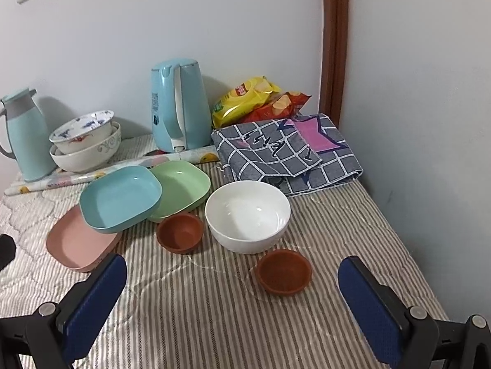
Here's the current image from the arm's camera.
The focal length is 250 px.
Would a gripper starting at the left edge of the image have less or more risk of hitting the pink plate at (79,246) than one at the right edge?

more

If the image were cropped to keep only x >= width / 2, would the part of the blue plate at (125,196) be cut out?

yes

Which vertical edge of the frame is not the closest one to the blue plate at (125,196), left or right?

right

